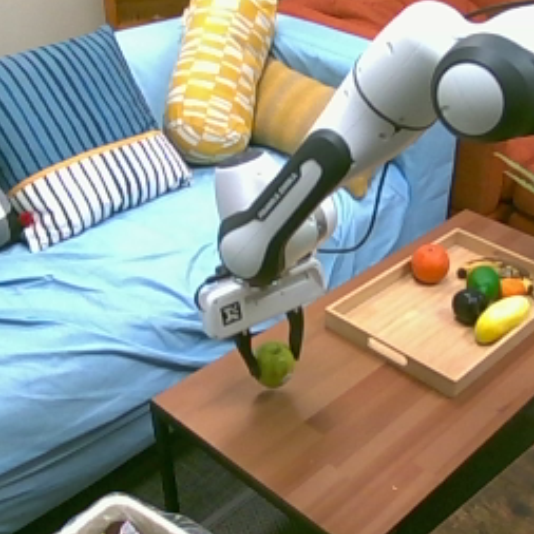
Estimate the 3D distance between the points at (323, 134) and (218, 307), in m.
0.36
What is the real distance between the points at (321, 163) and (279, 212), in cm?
8.9
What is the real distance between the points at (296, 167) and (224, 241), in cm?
15.5
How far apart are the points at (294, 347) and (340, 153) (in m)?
0.45
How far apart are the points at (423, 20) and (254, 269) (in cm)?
36.4
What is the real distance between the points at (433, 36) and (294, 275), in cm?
47.2
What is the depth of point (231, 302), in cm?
121.6
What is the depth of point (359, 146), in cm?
94.6
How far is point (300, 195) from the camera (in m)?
0.98
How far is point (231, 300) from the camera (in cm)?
121.4
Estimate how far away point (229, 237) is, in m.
1.06
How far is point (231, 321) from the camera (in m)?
1.23
